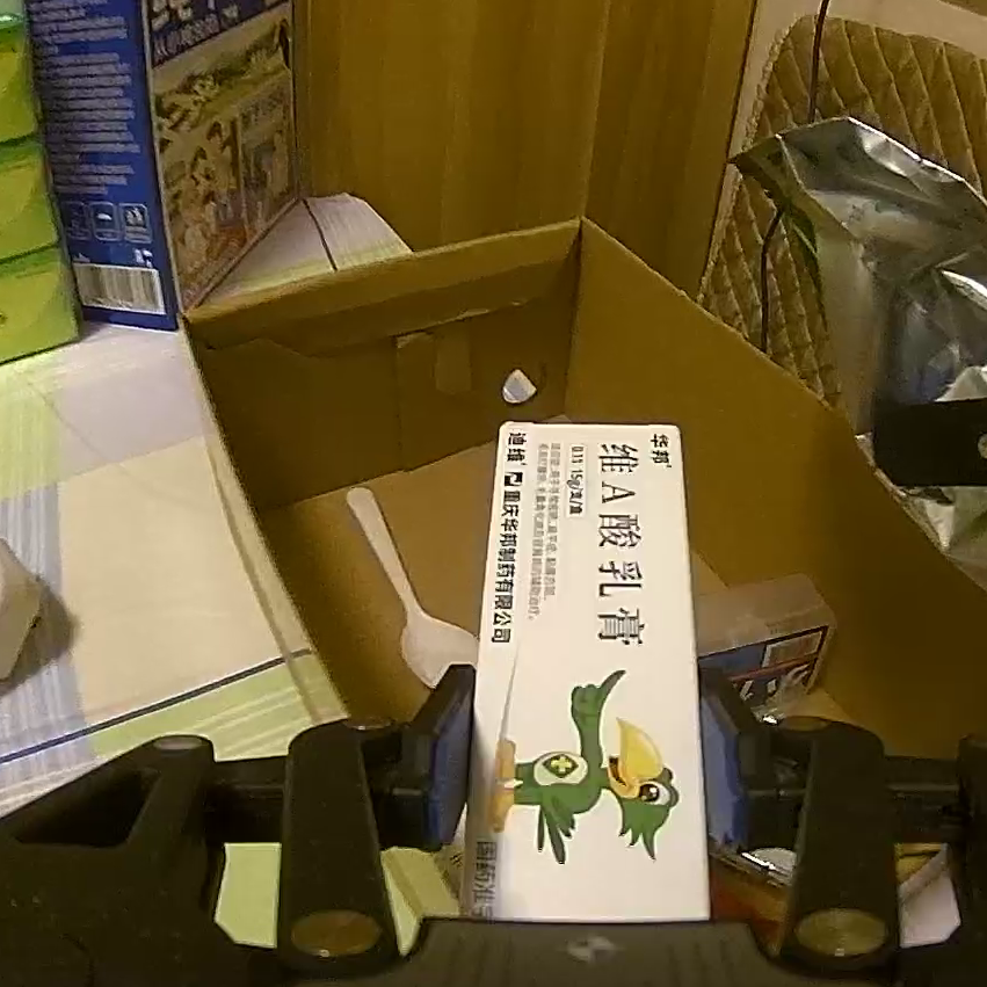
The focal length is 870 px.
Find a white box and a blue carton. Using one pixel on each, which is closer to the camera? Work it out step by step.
White box: pixel (583, 819), depth ≈ 12.5 cm
Blue carton: pixel (158, 28), depth ≈ 42.7 cm
Comparison: 12.5 < 42.7
Answer: white box
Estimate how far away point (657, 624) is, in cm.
14.8
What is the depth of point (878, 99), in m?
0.711
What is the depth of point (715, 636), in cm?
33.1
